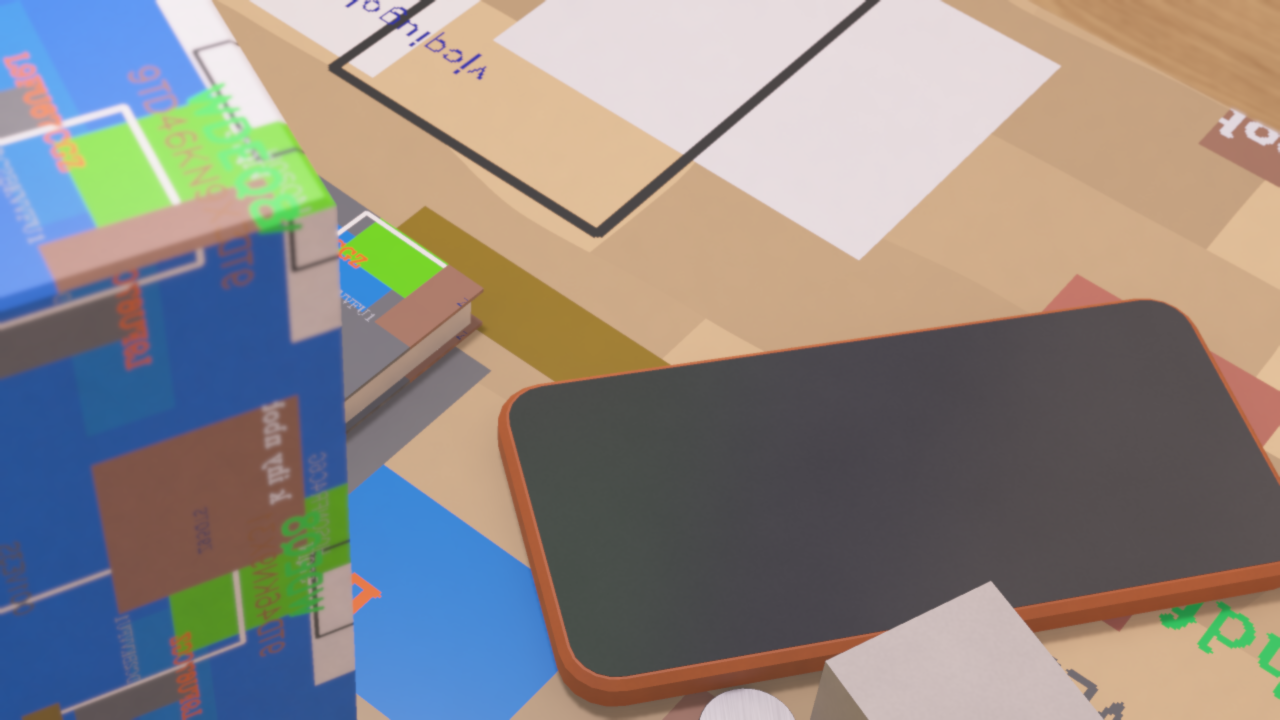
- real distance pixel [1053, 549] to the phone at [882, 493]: 0.033 meters
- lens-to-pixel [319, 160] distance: 0.461 meters
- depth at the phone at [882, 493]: 0.403 meters
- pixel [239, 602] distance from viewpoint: 0.230 meters
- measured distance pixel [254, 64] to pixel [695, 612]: 0.177 meters
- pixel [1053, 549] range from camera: 0.398 meters
